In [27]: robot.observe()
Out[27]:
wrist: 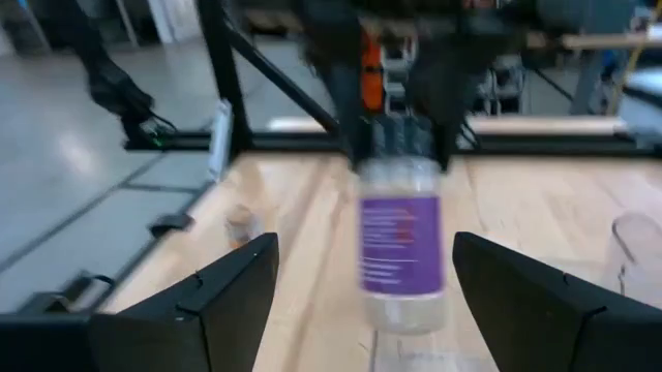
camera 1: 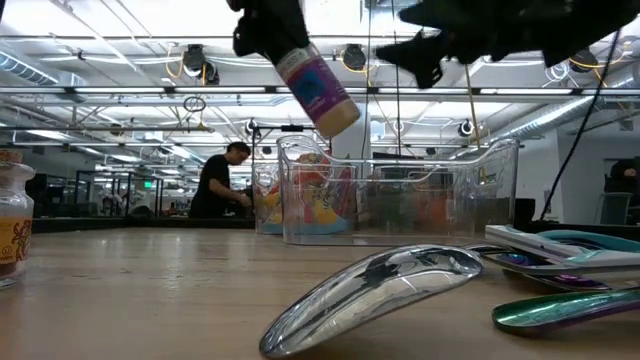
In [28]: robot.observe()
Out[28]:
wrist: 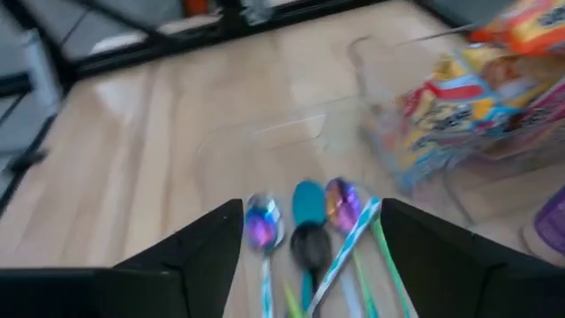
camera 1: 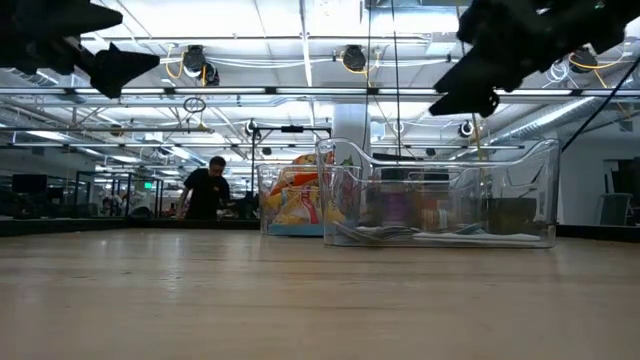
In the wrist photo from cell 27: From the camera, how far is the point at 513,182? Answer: 51.7 centimetres
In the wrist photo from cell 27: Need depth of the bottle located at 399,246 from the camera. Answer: 16.9 centimetres
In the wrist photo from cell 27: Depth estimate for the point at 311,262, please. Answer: 40.3 centimetres
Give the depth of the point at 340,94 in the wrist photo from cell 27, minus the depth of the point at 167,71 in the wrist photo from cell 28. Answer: -39.6 centimetres
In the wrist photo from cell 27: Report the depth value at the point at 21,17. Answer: 451.0 centimetres
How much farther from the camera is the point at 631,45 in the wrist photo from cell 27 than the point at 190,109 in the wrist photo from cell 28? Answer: 121.5 centimetres
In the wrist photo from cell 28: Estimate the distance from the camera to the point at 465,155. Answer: 30.4 centimetres
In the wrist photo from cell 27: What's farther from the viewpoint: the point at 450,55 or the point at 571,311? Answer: The point at 450,55
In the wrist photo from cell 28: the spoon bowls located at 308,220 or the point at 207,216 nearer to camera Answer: The point at 207,216
